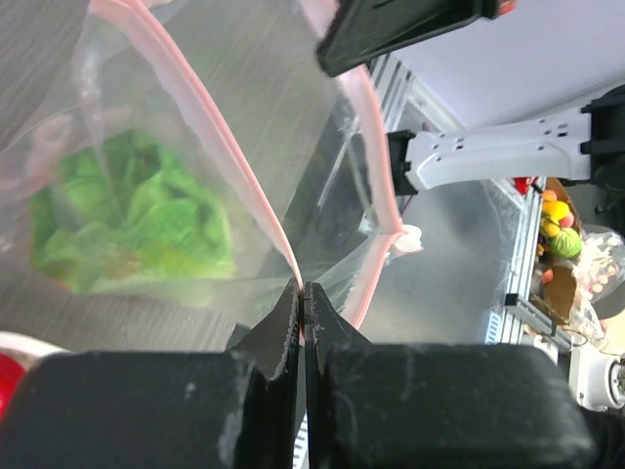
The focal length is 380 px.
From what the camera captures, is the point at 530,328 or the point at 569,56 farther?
the point at 530,328

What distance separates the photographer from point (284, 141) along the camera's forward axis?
579 mm

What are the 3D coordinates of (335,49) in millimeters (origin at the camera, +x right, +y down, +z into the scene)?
(10, -89, 182)

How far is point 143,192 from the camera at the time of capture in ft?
1.413

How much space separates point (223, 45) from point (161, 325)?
0.393 meters

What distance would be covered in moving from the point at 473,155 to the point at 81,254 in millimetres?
453

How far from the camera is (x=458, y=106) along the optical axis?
80.4cm

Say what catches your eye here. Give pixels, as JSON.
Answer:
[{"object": "zipper", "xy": [217, 123]}]

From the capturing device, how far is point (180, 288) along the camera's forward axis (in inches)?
18.09

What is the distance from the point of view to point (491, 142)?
1.445ft

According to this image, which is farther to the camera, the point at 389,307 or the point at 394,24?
the point at 389,307

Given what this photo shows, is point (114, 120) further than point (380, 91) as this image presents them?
No

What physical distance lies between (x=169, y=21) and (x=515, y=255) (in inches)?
32.39

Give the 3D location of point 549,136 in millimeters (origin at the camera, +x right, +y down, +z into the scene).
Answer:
(250, -106, 403)

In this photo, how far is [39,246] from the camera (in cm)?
39.2

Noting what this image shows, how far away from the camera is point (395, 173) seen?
506mm

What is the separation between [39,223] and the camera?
1.295 ft

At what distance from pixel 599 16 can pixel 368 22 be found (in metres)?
0.620
